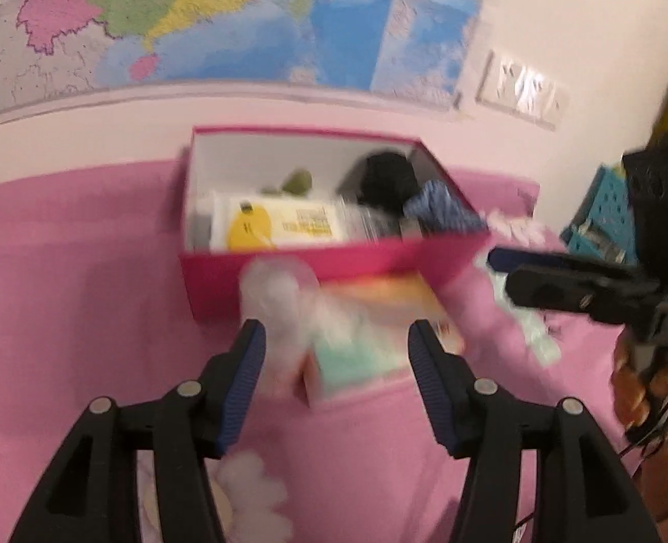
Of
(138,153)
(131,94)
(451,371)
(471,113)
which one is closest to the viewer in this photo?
(451,371)

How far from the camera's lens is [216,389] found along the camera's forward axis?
7.7cm

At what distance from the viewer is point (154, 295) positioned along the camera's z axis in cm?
26.5

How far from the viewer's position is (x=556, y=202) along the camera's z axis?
0.663 metres

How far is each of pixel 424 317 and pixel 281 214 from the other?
14.8 cm

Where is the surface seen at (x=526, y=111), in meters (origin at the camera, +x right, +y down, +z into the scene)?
(0.336, -0.272, 0.424)

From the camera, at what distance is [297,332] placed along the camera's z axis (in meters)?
0.185

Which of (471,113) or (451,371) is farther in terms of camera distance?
(471,113)

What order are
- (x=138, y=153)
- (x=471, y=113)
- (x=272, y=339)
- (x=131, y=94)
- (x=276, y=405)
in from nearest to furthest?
(x=272, y=339) < (x=276, y=405) < (x=131, y=94) < (x=138, y=153) < (x=471, y=113)

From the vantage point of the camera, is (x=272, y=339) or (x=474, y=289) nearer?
(x=272, y=339)

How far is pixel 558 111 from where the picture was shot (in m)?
0.439

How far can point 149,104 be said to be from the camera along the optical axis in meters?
0.274

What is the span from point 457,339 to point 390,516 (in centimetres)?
15.0

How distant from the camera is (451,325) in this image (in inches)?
9.74

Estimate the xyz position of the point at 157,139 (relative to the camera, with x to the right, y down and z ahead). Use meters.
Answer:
(-0.210, -0.152, 0.309)

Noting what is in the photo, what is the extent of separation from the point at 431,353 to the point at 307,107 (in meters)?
0.342

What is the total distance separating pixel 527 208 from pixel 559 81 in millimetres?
282

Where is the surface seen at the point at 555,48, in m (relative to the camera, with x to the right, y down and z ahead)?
(0.384, -0.372, 0.337)

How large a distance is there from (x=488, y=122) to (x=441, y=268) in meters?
0.304

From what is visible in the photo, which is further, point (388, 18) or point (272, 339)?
point (388, 18)

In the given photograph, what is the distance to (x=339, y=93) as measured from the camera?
13.39 inches

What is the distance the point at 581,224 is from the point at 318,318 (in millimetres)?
942

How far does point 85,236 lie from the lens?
291mm
